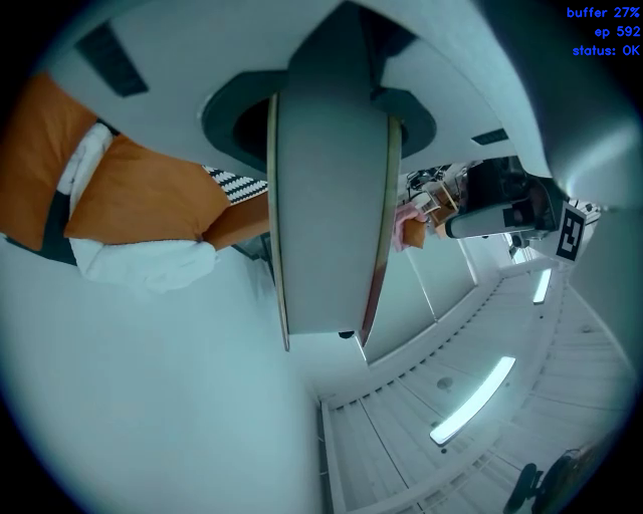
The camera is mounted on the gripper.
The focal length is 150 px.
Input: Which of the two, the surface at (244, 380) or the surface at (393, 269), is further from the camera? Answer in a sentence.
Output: Of the surface at (244, 380) and the surface at (393, 269), the one farther from the camera is the surface at (393, 269).
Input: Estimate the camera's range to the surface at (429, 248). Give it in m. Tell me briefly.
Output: The surface at (429, 248) is at a depth of 2.95 metres.
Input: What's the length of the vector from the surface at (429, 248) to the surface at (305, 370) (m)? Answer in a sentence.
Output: Taking depth into account, the surface at (429, 248) and the surface at (305, 370) are 3.44 metres apart.
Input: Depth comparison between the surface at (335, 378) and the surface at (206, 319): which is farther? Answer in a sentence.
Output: Of the pair the surface at (335, 378) and the surface at (206, 319), the one farther out is the surface at (335, 378).
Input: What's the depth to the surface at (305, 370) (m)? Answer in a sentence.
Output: Looking through the camera, the surface at (305, 370) is about 2.09 metres away.
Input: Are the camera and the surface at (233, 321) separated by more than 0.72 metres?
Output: yes
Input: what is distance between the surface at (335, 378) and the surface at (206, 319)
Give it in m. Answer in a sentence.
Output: The Euclidean distance from the surface at (335, 378) to the surface at (206, 319) measures 2.30 metres.
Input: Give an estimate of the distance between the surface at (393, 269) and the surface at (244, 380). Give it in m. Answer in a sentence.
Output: The vector from the surface at (393, 269) to the surface at (244, 380) has a length of 2.86 metres.
